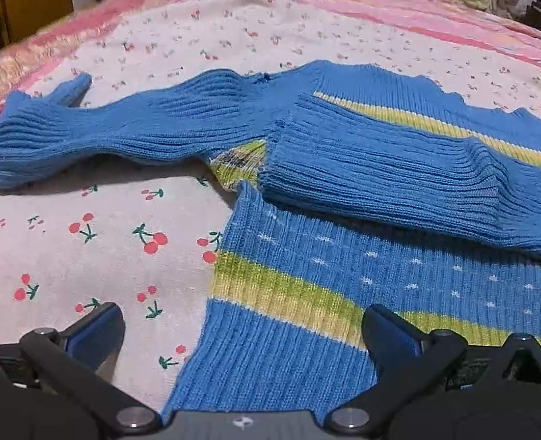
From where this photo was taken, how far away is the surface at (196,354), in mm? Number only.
130
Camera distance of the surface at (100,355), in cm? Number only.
11.1
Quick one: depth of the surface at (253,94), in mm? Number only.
257
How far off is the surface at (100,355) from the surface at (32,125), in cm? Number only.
18.2
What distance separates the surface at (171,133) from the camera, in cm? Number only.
19.8
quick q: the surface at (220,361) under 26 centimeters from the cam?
Yes
